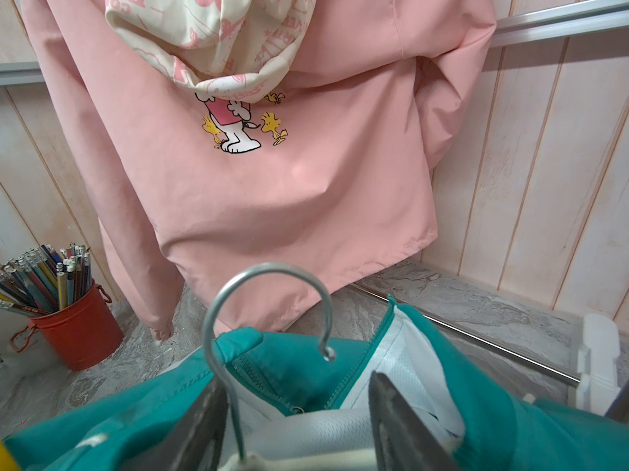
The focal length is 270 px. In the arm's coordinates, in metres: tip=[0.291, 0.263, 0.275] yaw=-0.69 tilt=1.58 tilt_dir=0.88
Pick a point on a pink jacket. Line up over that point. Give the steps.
Pink jacket: at (224, 185)
Spot straight below the gripper: below the picture
Offset right in the picture ≈ -0.077 m
Offset up in the picture ≈ 0.202 m
Picture right, in the arm's axes = (cos(yaw), sin(yaw)) = (cos(-0.69), sin(-0.69)) = (0.771, -0.637)
Picture up, in the arm's axes = (-sin(yaw), cos(yaw)) = (0.637, 0.771)
Move = offset right × picture right + offset up × picture up = -0.077 × (0.771, -0.637) + 0.202 × (0.637, 0.771) = (0.069, 0.205) m
Target = tip + move = (0.291, 0.263) + (0.069, 0.205) = (0.360, 0.468) m
Length of the move = √(0.069² + 0.205²) = 0.216 m
Lined up before the move (within 0.02 m)? 0.216 ≥ 0.02, so no
